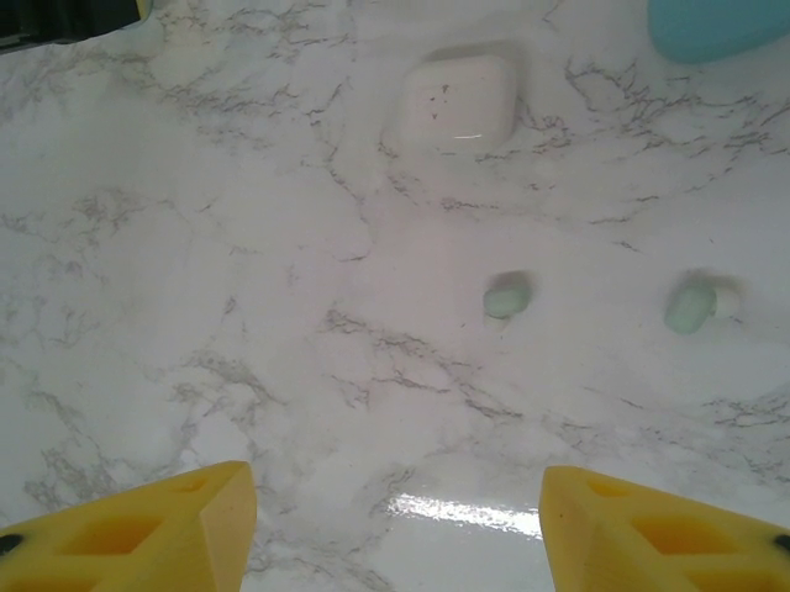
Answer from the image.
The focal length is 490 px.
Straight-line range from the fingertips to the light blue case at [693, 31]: 0.195 meters.
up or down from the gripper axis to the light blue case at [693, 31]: Up.
